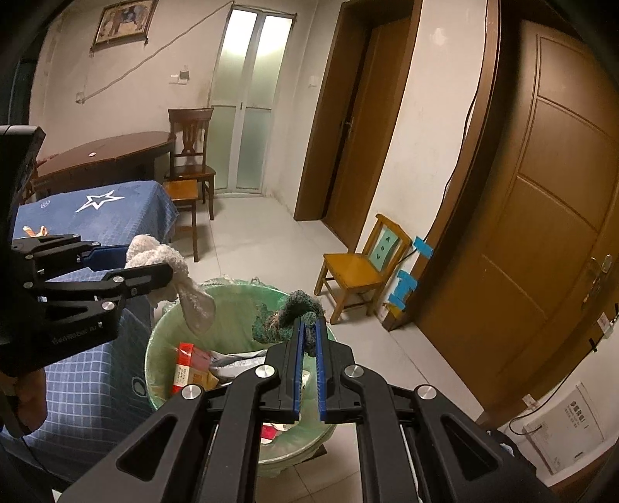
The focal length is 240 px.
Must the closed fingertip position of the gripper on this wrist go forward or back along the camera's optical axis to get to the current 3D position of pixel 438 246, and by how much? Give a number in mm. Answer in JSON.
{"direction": "forward", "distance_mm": 854}

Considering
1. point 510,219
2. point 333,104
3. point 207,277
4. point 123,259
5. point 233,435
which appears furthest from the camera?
point 333,104

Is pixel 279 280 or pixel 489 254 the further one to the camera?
pixel 279 280

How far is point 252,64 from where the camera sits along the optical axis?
1.700 m

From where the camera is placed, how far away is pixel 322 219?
2387 millimetres

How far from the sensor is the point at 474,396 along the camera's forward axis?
0.954m

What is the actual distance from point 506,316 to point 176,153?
2756mm

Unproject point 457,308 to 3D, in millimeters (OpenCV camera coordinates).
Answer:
(808, 248, 1099)

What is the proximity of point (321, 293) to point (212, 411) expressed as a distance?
1.413 meters

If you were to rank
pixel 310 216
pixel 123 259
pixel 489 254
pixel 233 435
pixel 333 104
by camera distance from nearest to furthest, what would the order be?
pixel 233 435
pixel 123 259
pixel 489 254
pixel 333 104
pixel 310 216

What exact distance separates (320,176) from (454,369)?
189.0 cm

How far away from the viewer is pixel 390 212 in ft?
3.972

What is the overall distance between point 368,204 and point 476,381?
1238 millimetres

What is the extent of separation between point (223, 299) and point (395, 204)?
108.6 centimetres

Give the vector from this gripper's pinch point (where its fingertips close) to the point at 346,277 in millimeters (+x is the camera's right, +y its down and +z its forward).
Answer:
(181, 34, 1042)

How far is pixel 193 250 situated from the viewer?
1435 mm

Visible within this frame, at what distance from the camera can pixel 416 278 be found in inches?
42.83

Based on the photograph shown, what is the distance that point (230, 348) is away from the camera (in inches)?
13.53

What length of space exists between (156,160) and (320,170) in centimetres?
158.6

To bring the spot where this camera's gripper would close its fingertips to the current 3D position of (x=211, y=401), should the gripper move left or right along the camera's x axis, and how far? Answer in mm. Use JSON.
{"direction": "left", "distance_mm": 35}

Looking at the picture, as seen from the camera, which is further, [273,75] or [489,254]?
[273,75]

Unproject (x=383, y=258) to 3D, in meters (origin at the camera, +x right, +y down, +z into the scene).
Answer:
(0.399, -0.027, 1.235)

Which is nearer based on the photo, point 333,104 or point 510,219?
point 510,219

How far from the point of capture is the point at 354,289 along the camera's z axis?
44.99 inches

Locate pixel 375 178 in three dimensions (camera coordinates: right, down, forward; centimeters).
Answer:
(38.3, -49.0, 127.0)

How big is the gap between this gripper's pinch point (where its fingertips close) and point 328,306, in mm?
1272

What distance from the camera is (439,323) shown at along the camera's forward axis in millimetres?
1206
